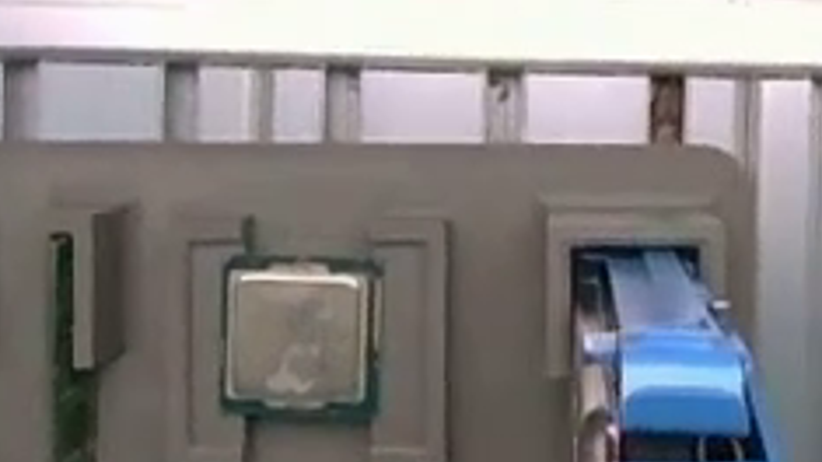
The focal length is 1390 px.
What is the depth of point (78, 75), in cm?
33.7
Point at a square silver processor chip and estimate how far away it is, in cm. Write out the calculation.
Pixel: (302, 316)
Endpoints: (297, 416), (303, 265)
Apparent size = sqrt((303 - 297)^2 + (416 - 265)^2) = 151 px
Real size: about 3.5 cm
Depth = focal length * real size / apparent size = 1390 * 3.5 / 151 = 32.2 cm
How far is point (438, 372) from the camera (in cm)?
32.1
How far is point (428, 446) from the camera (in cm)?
32.0
